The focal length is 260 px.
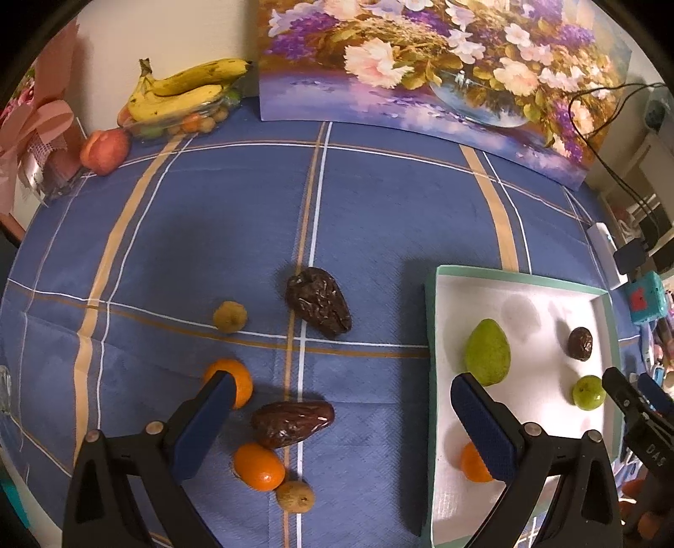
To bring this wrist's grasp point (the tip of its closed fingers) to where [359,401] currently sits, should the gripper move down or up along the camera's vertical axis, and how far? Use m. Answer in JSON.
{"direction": "down", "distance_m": 0.043}

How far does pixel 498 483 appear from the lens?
154mm

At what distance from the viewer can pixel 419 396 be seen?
0.184 meters

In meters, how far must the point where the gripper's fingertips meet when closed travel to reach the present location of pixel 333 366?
0.061

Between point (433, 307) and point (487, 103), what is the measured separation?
323 millimetres

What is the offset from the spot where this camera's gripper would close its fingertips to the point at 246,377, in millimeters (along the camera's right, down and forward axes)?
(-64, 21, 32)

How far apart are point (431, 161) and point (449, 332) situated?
0.717 feet

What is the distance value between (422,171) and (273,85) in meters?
0.231

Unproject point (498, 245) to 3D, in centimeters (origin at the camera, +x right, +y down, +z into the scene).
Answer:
(17.1, -5.5, 24.0)

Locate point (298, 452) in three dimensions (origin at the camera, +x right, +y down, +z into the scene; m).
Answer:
(-0.031, 0.114, 0.162)

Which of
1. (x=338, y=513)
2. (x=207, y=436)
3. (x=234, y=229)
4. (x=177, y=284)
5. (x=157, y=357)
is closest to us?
(x=207, y=436)

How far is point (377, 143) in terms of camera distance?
0.287 m

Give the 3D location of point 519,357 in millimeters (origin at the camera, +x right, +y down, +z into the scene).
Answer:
(170, 58, 199)

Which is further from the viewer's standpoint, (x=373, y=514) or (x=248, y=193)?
(x=248, y=193)

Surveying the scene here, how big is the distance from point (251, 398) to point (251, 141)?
0.295m

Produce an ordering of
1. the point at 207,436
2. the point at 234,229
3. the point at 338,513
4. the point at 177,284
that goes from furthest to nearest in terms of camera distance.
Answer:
the point at 234,229 → the point at 177,284 → the point at 338,513 → the point at 207,436

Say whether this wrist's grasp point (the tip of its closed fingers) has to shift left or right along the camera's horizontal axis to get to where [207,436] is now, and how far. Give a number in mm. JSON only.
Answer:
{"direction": "left", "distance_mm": 49}

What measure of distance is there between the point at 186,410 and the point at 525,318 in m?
0.281

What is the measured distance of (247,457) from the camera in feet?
0.443

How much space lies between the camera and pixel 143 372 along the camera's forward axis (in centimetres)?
16.8

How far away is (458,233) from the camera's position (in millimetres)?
240

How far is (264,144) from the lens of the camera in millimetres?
272

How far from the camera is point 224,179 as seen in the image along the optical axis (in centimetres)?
24.6

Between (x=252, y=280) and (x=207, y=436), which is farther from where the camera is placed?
(x=252, y=280)

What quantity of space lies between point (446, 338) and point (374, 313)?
0.213ft

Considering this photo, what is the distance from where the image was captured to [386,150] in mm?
282
